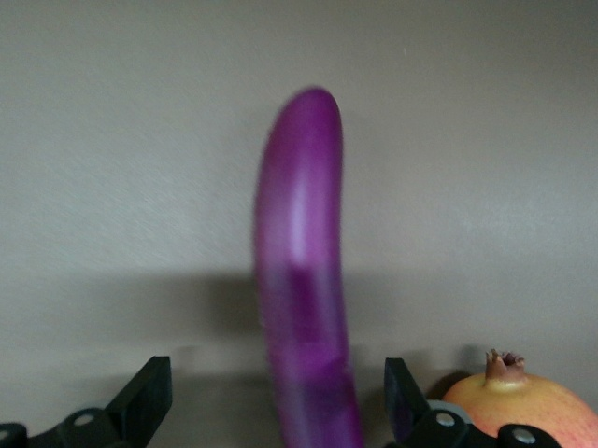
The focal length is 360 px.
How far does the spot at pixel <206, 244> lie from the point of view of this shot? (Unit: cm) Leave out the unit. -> 17.9
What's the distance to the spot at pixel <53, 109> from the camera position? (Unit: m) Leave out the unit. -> 0.168
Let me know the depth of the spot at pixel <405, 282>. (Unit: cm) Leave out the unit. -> 20.5
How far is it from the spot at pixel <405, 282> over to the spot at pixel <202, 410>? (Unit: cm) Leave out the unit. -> 12.4
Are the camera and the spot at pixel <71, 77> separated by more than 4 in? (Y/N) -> Y
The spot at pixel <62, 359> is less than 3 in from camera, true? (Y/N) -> N
